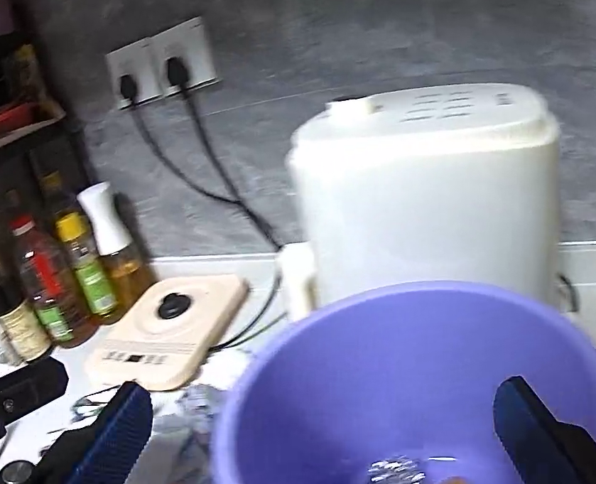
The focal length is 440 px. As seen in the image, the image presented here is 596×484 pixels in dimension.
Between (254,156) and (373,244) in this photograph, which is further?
(254,156)

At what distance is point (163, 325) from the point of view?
56.5cm

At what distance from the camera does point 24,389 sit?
14.5cm

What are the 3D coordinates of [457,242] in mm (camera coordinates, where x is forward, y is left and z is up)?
(266, -101, 0)

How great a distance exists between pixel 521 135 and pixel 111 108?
0.568 meters

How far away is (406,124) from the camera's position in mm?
279

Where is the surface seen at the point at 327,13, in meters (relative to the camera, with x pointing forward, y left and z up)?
(0.437, -0.030, 0.253)

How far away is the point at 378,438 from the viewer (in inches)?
11.65

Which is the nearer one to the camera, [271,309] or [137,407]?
[137,407]

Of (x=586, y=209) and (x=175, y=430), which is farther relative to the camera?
(x=586, y=209)

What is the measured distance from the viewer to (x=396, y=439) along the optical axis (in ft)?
0.979

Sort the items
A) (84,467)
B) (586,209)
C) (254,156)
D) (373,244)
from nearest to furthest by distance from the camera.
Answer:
(84,467) → (373,244) → (586,209) → (254,156)

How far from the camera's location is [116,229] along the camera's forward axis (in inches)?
24.84

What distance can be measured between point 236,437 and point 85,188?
590 millimetres

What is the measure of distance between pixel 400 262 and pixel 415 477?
0.163 metres

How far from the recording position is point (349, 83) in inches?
18.47

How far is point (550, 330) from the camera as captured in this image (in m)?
0.205

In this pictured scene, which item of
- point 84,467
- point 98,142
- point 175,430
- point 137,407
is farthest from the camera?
point 98,142

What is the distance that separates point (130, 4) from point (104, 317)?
47.6 centimetres

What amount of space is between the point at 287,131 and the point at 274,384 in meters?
0.356

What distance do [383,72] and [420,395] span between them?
33.8cm

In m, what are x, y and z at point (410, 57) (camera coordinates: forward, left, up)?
(0.431, -0.118, 0.199)

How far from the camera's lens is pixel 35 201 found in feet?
2.330
